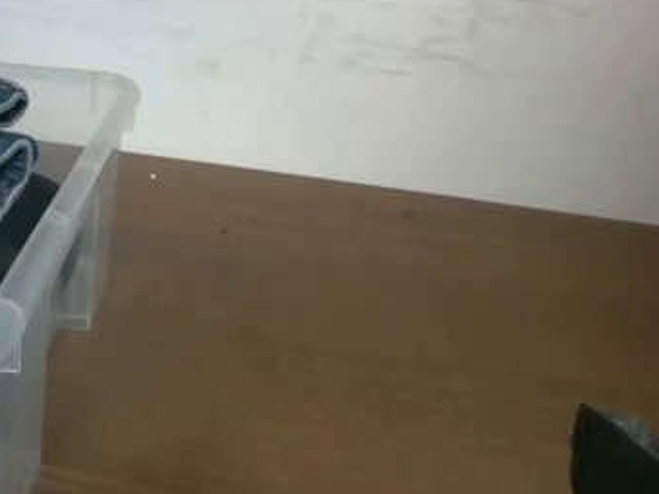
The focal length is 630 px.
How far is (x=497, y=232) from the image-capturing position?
1.948ft

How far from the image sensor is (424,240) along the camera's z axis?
558 mm

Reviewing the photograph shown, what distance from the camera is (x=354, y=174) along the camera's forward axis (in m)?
0.636

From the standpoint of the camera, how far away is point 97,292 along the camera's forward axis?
1.303 feet

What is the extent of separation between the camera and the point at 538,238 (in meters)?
0.601

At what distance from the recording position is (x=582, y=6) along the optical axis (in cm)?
56.4

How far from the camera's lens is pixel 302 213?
0.562 m

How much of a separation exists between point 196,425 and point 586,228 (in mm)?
449

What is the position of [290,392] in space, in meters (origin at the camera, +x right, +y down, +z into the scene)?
(-0.023, 0.083, 0.364)

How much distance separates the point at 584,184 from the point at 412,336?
307 mm

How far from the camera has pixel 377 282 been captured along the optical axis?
486 mm

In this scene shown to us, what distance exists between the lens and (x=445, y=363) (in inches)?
16.45

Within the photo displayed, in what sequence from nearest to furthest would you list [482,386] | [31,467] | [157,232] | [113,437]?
[31,467]
[113,437]
[482,386]
[157,232]

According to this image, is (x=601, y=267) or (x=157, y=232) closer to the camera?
(x=157, y=232)

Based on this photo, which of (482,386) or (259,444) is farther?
(482,386)

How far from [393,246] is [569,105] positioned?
21.8 centimetres

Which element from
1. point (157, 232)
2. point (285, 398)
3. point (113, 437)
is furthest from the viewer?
point (157, 232)

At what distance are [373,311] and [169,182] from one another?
0.239 meters

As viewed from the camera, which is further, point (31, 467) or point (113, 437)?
point (113, 437)

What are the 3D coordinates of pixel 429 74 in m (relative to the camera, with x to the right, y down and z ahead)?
(0.089, -0.158, 0.589)

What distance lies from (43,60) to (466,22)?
1.294 ft

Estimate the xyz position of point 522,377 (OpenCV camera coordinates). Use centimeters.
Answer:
(11.8, 8.1, 42.0)
